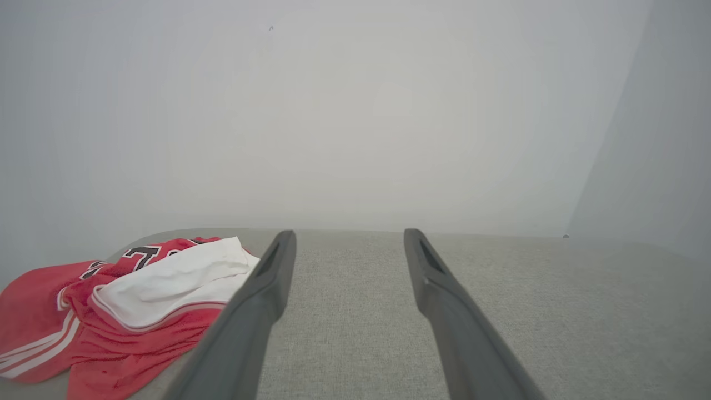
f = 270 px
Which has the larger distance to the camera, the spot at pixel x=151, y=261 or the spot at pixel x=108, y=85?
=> The spot at pixel x=108, y=85.
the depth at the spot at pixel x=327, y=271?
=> 350 millimetres.
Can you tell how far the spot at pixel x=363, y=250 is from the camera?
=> 391 millimetres.
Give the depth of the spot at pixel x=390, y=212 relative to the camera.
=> 627 millimetres.
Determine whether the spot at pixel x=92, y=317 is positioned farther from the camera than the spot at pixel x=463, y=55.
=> No.
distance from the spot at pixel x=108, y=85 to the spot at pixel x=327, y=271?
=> 506 millimetres.
